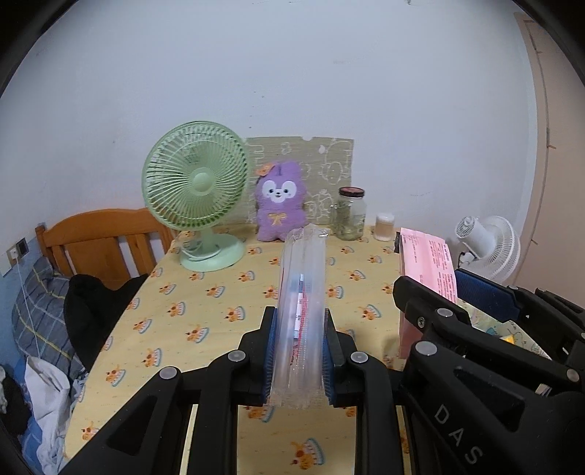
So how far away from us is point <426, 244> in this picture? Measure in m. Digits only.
0.139
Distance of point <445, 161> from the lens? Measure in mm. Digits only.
614
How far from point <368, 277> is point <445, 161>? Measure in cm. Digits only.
55.8
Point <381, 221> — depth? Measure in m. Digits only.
0.599
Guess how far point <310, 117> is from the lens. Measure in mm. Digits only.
550
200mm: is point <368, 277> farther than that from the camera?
yes
